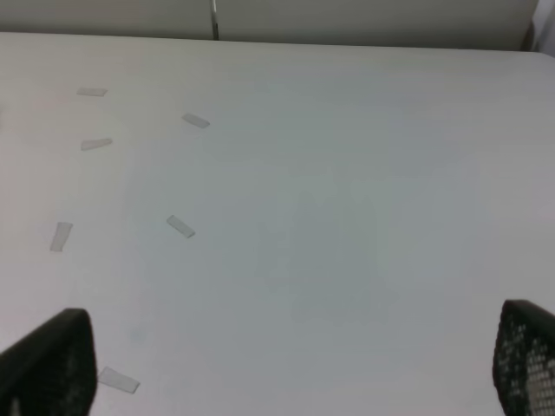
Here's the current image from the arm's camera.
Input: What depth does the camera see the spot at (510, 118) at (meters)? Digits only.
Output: 0.577
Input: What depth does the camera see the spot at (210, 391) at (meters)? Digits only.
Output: 0.362
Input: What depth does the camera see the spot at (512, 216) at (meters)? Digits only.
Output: 0.480
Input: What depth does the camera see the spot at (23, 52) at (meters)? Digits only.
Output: 0.658
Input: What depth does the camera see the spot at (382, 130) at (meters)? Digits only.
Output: 0.561
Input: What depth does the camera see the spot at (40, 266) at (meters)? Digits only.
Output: 0.430
